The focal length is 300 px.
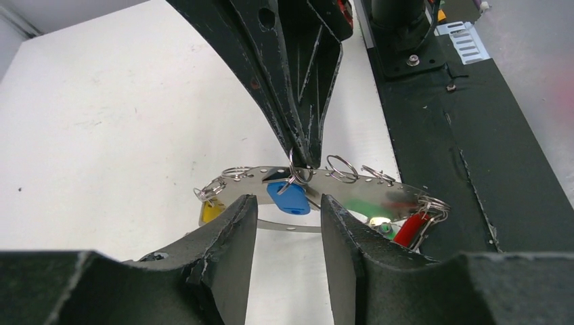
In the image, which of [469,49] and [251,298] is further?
[469,49]

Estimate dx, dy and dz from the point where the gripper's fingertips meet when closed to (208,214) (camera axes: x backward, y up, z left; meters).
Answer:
(-0.052, -0.015, 0.055)

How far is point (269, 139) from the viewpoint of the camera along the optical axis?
0.355 meters

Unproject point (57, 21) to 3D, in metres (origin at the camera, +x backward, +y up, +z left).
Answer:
(-0.642, 0.319, 0.517)

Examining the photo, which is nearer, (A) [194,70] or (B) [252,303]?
(B) [252,303]

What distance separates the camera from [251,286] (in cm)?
28.5

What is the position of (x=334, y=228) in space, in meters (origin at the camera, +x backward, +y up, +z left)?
(-0.099, -0.021, -0.015)

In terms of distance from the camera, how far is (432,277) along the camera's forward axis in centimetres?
3.8

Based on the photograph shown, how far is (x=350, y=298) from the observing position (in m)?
0.072

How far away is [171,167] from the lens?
37.6cm

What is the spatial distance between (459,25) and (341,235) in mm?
379

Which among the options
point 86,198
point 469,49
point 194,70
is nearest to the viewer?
point 469,49

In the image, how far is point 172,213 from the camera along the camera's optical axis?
13.60 inches

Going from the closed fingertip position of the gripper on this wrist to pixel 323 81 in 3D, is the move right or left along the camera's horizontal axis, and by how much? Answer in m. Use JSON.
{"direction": "right", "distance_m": 0.021}

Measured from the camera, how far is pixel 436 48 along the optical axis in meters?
0.343

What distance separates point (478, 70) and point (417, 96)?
2.82 inches

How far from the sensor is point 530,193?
10.12 inches

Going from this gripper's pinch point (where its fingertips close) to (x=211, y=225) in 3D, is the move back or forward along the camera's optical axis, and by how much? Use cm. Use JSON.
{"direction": "back", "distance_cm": 4.9}

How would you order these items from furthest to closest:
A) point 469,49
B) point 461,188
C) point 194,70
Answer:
point 194,70
point 469,49
point 461,188

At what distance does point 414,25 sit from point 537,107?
0.162m

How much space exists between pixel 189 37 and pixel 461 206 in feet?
1.514

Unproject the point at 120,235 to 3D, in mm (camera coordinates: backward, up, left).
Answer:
(-350, -84, 205)

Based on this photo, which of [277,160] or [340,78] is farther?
[340,78]

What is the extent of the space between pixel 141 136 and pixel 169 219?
0.143 meters

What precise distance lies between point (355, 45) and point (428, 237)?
0.259m

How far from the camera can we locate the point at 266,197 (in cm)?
18.5

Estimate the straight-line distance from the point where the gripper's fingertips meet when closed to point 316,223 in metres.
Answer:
0.152
